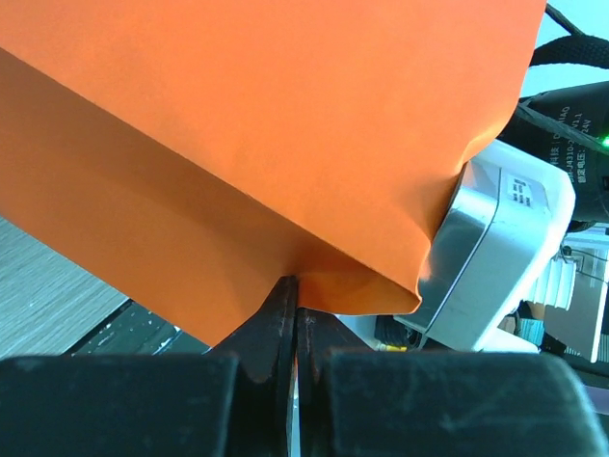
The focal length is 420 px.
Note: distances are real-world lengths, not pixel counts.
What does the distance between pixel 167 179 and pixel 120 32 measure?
40 mm

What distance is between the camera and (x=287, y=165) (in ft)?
0.35

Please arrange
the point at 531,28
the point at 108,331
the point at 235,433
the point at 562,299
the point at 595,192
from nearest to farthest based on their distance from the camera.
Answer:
1. the point at 235,433
2. the point at 531,28
3. the point at 595,192
4. the point at 108,331
5. the point at 562,299

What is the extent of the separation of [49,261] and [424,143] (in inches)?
10.97

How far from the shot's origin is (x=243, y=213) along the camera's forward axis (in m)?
0.11

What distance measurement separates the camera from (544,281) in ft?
2.46

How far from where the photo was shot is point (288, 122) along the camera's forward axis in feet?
0.35

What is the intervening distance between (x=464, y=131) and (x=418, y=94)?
0.053 ft

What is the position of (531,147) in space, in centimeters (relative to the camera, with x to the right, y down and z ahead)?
(9.7, -3.5, 17.8)

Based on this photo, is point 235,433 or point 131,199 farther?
point 131,199

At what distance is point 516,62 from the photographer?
119mm

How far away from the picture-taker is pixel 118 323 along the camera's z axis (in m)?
0.34

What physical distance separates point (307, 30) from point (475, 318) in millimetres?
89

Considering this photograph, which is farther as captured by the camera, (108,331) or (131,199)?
(108,331)

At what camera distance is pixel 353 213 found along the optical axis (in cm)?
10.4

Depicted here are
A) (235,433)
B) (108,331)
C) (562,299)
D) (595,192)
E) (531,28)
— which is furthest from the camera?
(562,299)

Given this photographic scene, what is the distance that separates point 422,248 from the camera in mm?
103

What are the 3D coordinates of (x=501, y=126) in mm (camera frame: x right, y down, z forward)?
(55, -28, 115)

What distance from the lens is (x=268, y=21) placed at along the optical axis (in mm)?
113

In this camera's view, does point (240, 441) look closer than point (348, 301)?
Yes

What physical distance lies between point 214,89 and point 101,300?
0.27 m

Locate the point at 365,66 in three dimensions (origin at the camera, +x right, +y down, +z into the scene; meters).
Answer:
(0.017, -0.045, 0.114)

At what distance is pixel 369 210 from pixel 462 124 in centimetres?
3.6
